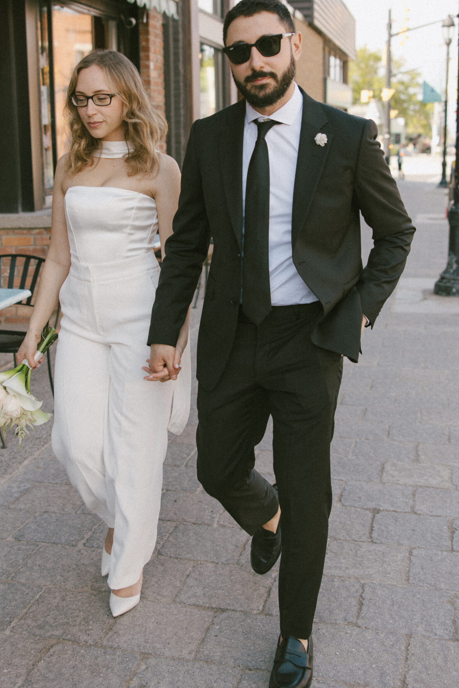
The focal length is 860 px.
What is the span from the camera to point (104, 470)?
10.7 ft

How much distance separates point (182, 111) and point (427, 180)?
2700 cm

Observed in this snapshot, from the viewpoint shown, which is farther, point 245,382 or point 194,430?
point 194,430

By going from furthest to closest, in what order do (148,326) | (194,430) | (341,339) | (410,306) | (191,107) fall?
(191,107) → (410,306) → (194,430) → (148,326) → (341,339)

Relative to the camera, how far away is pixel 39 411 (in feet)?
10.5

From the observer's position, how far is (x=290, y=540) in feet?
9.20

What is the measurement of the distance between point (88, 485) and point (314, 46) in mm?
24533

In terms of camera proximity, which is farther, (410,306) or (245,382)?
(410,306)

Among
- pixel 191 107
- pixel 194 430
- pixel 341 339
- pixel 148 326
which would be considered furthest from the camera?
pixel 191 107

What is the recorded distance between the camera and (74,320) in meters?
3.24

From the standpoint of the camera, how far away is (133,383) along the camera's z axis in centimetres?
316

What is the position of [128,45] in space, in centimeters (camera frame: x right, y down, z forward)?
(-122, -360, 1022)

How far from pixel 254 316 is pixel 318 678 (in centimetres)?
123

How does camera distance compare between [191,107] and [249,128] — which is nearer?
[249,128]

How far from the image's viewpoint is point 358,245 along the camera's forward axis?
279 cm

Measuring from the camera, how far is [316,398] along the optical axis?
8.94ft

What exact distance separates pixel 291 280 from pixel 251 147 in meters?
0.46

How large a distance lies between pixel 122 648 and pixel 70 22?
732cm

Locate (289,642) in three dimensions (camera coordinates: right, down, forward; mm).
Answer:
(193, 968, 2857)

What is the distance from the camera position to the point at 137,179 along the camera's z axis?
10.5 ft

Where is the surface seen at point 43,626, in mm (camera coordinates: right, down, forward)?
(-683, 1031, 3198)

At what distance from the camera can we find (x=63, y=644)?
10.1 ft

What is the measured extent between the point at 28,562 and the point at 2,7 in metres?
5.43
